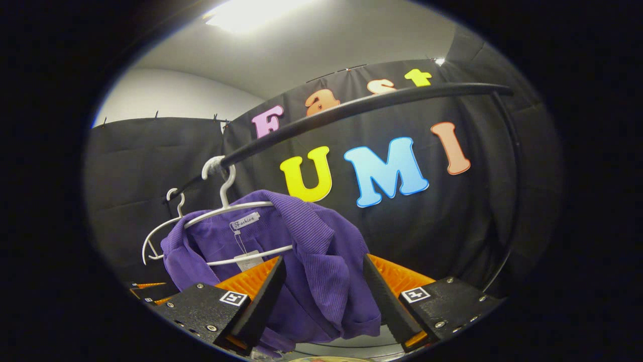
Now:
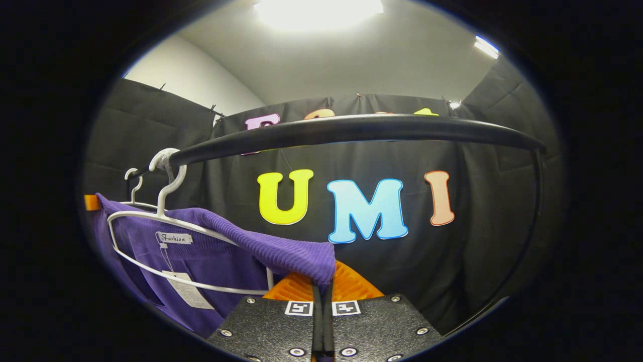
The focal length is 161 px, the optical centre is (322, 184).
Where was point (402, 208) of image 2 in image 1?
[417, 162]
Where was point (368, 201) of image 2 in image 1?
[385, 161]
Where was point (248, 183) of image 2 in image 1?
[273, 173]
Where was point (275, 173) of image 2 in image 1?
[294, 157]
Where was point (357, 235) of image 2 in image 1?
[382, 195]
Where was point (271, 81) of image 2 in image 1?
[259, 76]
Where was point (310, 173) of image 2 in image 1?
[326, 149]
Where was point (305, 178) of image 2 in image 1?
[323, 155]
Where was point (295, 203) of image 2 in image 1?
[320, 179]
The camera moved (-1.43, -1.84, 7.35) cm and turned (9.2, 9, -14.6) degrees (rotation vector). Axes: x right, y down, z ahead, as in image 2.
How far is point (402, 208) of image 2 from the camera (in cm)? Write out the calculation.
In image 1: (417, 162)
Lens distortion: too large to triangulate
Depth by eye ≈ 65.7 cm
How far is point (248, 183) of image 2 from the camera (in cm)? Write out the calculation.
In image 1: (273, 173)
Lens distortion: small
Without the rotation = (273, 173) rotated by (-9.2, -9, 14.6) degrees = (246, 183)
Parallax in x = 246 - 248 = -2 px, too small to triangulate
Depth by eye ≈ 84.4 cm
